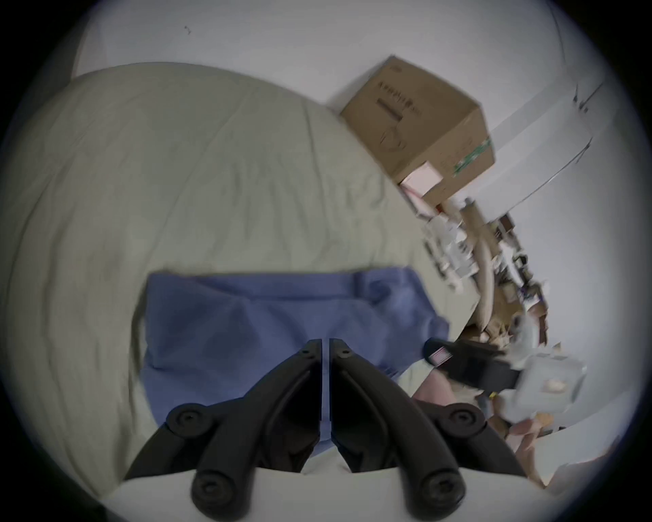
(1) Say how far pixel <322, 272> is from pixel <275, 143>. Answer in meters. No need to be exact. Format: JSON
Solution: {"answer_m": 0.30}
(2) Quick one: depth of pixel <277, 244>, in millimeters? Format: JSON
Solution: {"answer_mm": 238}
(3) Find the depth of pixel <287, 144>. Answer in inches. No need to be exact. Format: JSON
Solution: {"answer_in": 15}
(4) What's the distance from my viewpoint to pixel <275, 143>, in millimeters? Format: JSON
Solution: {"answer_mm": 355}
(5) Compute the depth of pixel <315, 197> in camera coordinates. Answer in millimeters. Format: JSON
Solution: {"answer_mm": 332}
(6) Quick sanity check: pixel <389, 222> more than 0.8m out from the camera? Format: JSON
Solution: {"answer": false}
